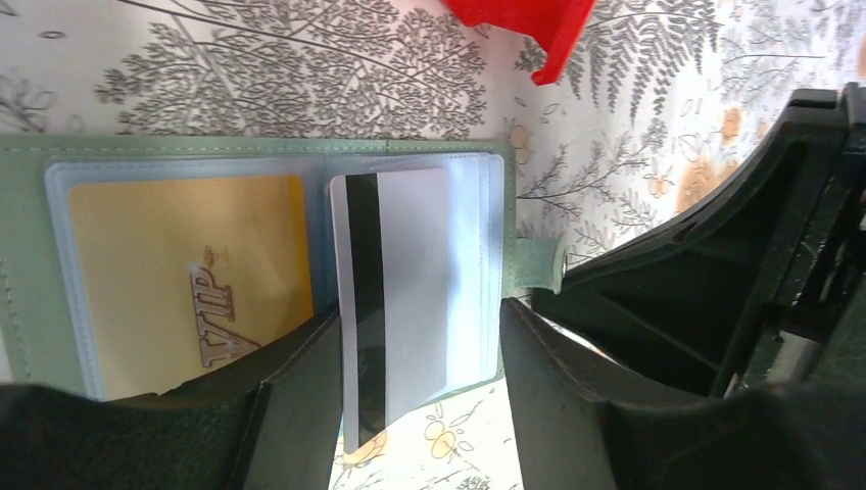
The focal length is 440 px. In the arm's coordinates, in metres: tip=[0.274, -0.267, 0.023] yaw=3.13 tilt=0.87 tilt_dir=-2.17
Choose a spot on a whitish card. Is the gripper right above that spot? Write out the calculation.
Whitish card: pixel (409, 276)
Spot straight below the gripper: (418, 299)
Offset right in the image ≈ -0.004 m
Offset up in the image ≈ 0.009 m
Image right, in the arm's axes = (cos(yaw), sin(yaw)) = (cos(3.13), sin(3.13)) = (-1.000, 0.012)
Image up, in the arm's axes = (-sin(yaw), cos(yaw)) = (-0.012, -1.000)
Move = offset right × image right + offset up × image up = -0.004 × (-1.000, 0.012) + 0.009 × (-0.012, -1.000) = (0.004, -0.009) m
Goal = tip + move = (0.274, -0.267) + (0.004, -0.009) = (0.278, -0.276) m
Distance to move = √(0.004² + (-0.009)²) = 0.010 m
Lined up (within 0.02 m)? 0.010 < 0.02, so yes
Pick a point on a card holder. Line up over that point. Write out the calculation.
Card holder: pixel (203, 148)
Spot straight below the gripper: (418, 299)
Offset right in the image ≈ -0.063 m
Offset up in the image ≈ 0.050 m
Image right, in the arm's axes = (cos(yaw), sin(yaw)) = (cos(3.13), sin(3.13)) = (-1.000, 0.012)
Image up, in the arm's axes = (-sin(yaw), cos(yaw)) = (-0.012, -1.000)
Move = offset right × image right + offset up × image up = -0.063 × (-1.000, 0.012) + 0.050 × (-0.012, -1.000) = (0.062, -0.051) m
Goal = tip + move = (0.274, -0.267) + (0.062, -0.051) = (0.336, -0.318) m
Distance to move = √(0.062² + (-0.051)²) = 0.080 m
Lined up already (within 0.02 m)? 0.080 ≥ 0.02, so no
